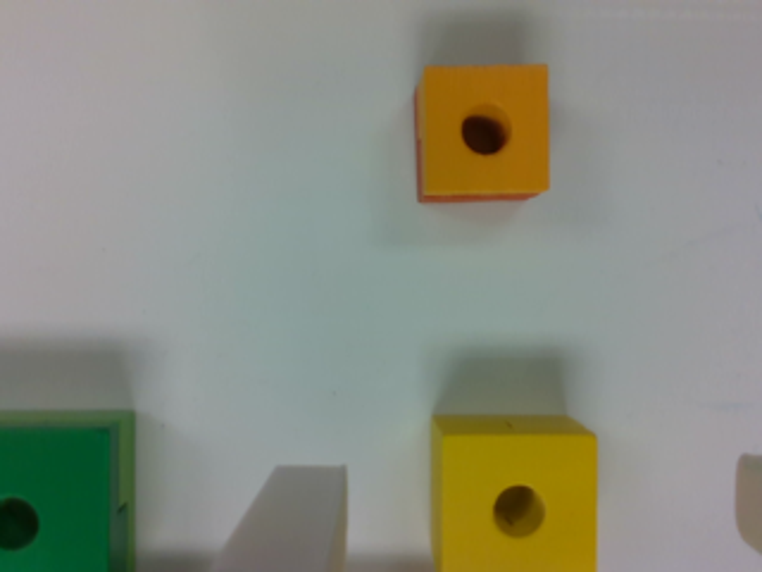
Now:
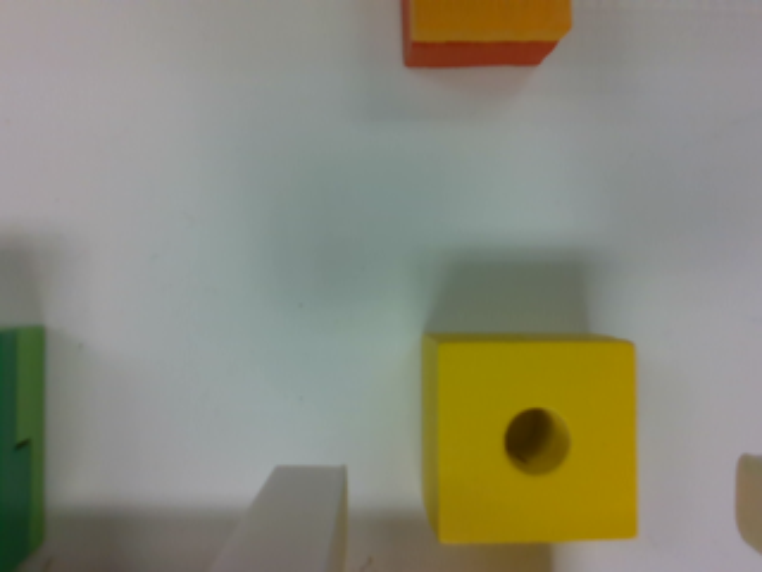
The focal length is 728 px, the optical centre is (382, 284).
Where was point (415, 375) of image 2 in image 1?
[425, 448]
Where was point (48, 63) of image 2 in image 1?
[137, 202]
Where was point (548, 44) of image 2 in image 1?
[532, 194]
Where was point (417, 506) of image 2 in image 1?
[427, 553]
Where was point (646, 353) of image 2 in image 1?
[612, 431]
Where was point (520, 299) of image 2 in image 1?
[510, 387]
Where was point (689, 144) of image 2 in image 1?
[649, 261]
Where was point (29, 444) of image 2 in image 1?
[126, 506]
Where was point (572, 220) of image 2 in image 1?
[553, 323]
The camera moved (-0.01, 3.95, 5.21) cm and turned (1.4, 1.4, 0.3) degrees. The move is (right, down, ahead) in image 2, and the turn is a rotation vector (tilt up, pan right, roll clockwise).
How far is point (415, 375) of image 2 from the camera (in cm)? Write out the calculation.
In image 1: (425, 448)
Lens distortion: small
Without the rotation = (425, 448) rotated by (-1.4, -1.4, -0.3) degrees = (408, 466)
Parallax in y = 466 - 375 = 91 px
Pixels from centre = 466 - 284 = 182 px
Depth = (focal length × move down - pixels from centre × move ahead) / parallax = (728 × 3.95 - 182 × 5.21) / 91 = (2875.6 - 948.22) / 91 = 1927.38 / 91 = 21.2 cm
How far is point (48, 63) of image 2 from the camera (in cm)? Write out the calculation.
In image 1: (137, 202)
Lens distortion: small
Without the rotation = (137, 202) rotated by (-1.4, -1.4, -0.3) degrees = (117, 221)
Parallax in y = 221 - 63 = 158 px
Pixels from centre = 221 - 284 = -63 px
Depth = (focal length × move down - pixels from centre × move ahead) / parallax = (728 × 3.95 - (-63) × 5.21) / 158 = (2875.6 - (-328.23)) / 158 = 3203.83 / 158 = 20.3 cm
